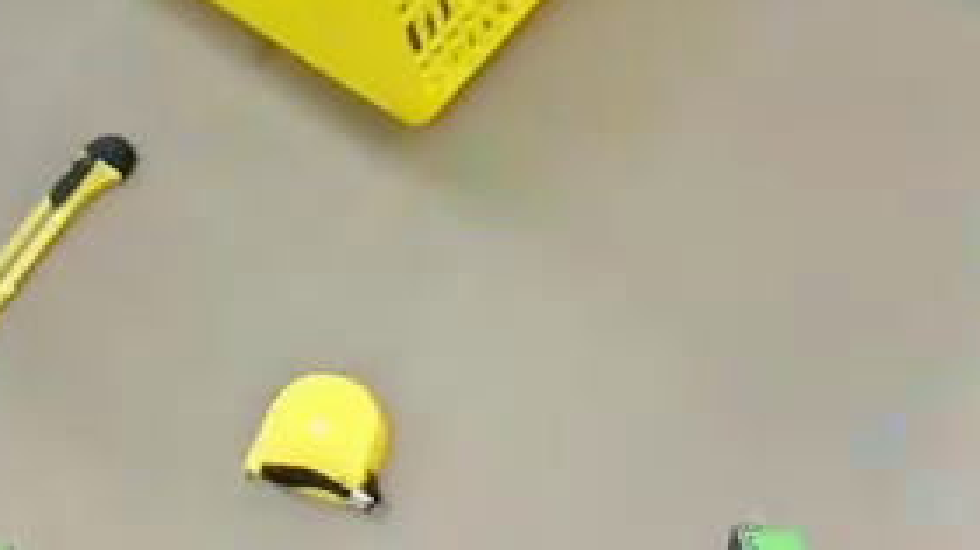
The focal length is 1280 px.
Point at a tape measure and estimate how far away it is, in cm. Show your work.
Location: (320, 439)
Opposite edges: (266, 417), (386, 455)
Span in pixels = √((386 - 266)² + (455 - 417)²) = 126 px
Actual span ≈ 6.1 cm
Depth = focal length × actual span / span in pixels = 1280 × 6.1 / 126 = 62.0 cm
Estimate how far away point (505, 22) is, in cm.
68.0
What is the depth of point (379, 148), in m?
0.694
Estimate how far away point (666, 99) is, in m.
0.656
